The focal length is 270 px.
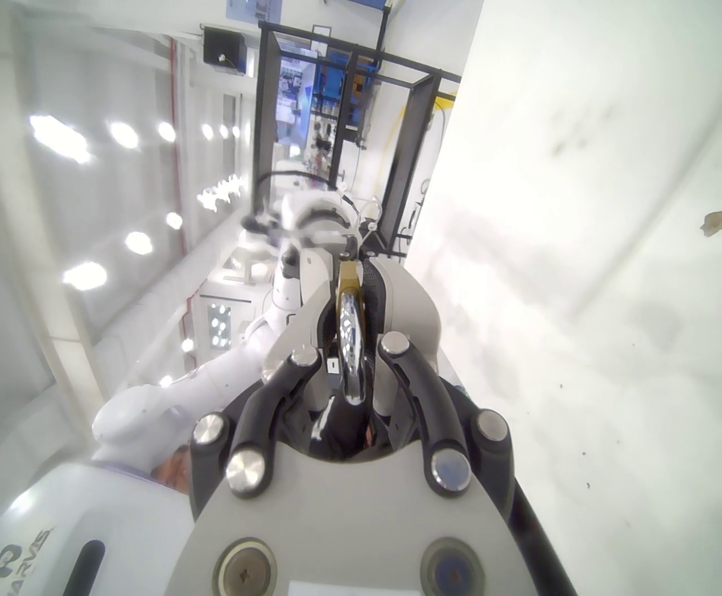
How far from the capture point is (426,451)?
0.062m

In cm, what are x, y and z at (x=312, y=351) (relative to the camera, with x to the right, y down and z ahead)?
(-1.5, 2.0, 8.9)

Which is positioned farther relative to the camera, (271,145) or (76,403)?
(76,403)

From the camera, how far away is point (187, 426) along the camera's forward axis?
0.454 metres

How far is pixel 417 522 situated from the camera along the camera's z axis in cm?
5.2

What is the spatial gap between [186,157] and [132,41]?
1.504 metres

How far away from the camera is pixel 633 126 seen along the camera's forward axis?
6.80 inches

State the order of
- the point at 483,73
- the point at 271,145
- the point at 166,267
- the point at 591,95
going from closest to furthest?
the point at 591,95, the point at 483,73, the point at 271,145, the point at 166,267

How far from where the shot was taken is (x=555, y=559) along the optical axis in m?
0.188

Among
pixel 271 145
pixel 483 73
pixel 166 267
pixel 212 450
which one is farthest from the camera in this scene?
pixel 166 267

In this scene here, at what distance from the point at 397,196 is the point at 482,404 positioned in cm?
112.5

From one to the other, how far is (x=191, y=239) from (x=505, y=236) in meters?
5.142

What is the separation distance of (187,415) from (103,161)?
11.509ft

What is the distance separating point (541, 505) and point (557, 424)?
0.228 feet

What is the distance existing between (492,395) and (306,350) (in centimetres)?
27.3

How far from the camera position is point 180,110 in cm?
350.0

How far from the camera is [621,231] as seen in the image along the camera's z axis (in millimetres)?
178

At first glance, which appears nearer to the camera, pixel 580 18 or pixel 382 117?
pixel 580 18

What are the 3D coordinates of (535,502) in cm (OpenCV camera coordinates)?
(14.8, 17.8, 21.6)

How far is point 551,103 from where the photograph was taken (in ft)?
0.804

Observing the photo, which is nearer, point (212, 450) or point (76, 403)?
point (212, 450)

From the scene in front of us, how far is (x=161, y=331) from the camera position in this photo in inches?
150.23

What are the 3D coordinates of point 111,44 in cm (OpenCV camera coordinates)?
(-237.9, -237.1, 231.0)
